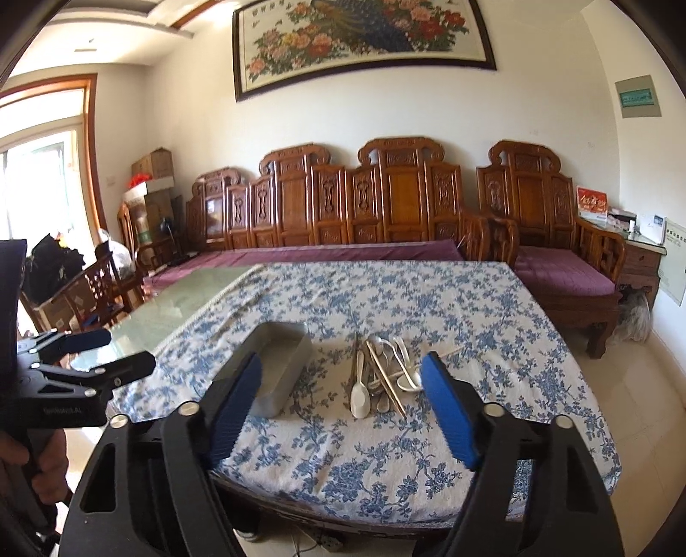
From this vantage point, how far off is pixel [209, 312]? 2.4 ft.
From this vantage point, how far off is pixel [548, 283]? 2.7 ft.
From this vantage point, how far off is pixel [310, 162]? 5.1 ft.
